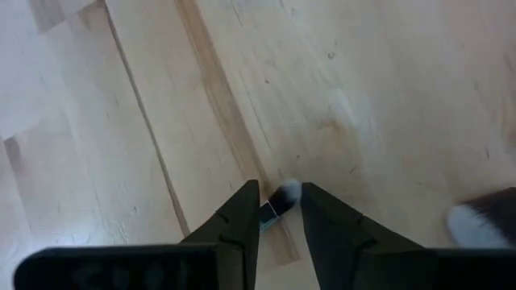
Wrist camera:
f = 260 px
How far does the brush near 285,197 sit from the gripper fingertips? roughly 0.1 inches
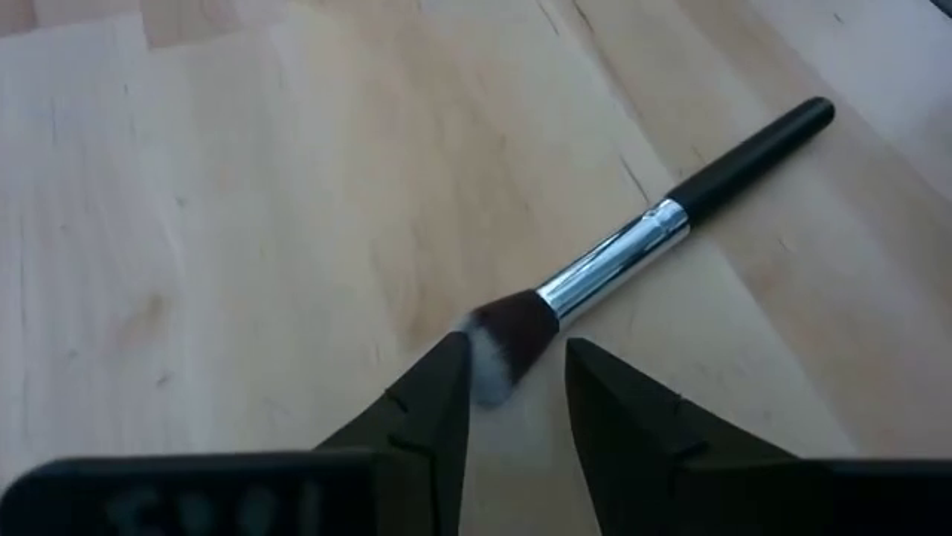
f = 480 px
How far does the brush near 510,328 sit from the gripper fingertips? roughly 0.3 inches
